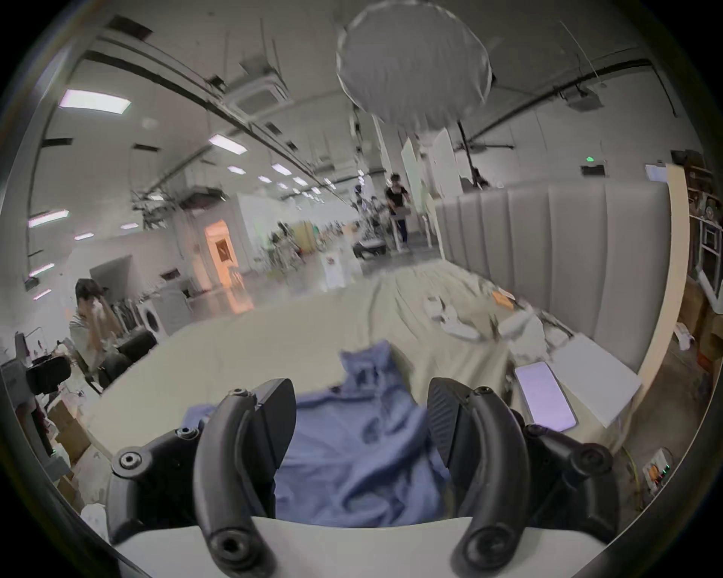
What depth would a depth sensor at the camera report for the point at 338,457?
roughly 0.268 m
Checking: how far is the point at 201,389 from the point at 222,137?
roughly 4.814 m
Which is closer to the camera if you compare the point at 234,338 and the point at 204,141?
the point at 234,338
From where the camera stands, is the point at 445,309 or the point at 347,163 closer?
the point at 445,309
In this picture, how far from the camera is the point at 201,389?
roughly 0.508 m
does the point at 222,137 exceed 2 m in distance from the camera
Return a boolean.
true
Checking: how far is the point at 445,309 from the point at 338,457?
roughly 0.534 m
